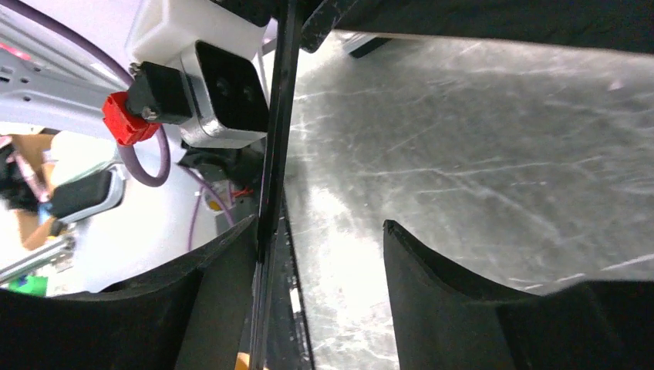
Operator: what is distance of the surface at (294,18) to the camera
Tell me briefly.
Robot: Maybe 13.7 cm.
Operator: what is distance of the surface at (396,287) to the camera
Tell me briefly.
Robot: Maybe 11.2 cm.
Operator: what is distance of the surface at (240,19) to the camera
Tell me briefly.
Robot: Maybe 15.3 cm.
